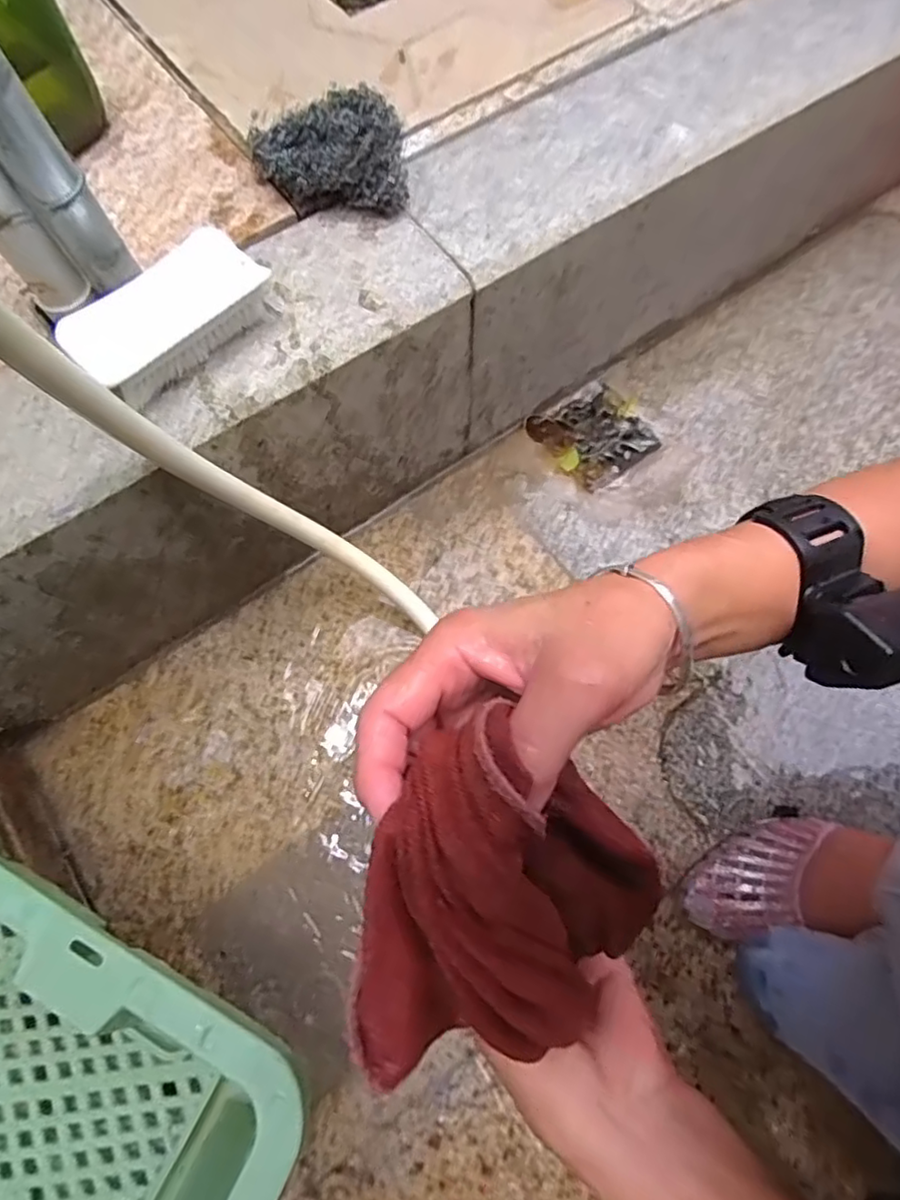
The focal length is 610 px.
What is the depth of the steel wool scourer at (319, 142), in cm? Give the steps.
Edge pixels: (250, 147), (402, 147)
Real size parallel to the image plane ~ 10.3 cm
Size in pixels = 402 - 250 = 152 px
Distance from the camera = focal length * real size / size in pixels = 610 * 10.3 / 152 = 41.3 cm
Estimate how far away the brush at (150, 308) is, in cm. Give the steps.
Edge pixels: (87, 373), (246, 253)
Real size parallel to the image plane ~ 12.1 cm
Size in pixels = sqrt((246 - 87)**2 + (373 - 253)**2) = 199 px
Distance from the camera = focal length * real size / size in pixels = 610 * 12.1 / 199 = 37.1 cm
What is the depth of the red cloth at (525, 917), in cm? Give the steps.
Edge pixels: (506, 695), (506, 1056)
Real size parallel to the image plane ~ 12.0 cm
Size in pixels = 1056 - 695 = 361 px
Distance from the camera = focal length * real size / size in pixels = 610 * 12.0 / 361 = 20.3 cm
